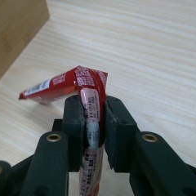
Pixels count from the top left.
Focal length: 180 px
[request] Tell me the distance between the camera and the red sachet located at <83, 86>.
[reply] 8.6 cm
[request] farther from camera: pixel <68, 11> than pixel <124, 101>?
[reply] Yes
[request] Judge whether pixel <113, 138> lies more than 10 cm away from the camera.
[reply] No
[request] How far into the scene is pixel <109, 94>, counting from the camera?
[reply] 16.1 cm
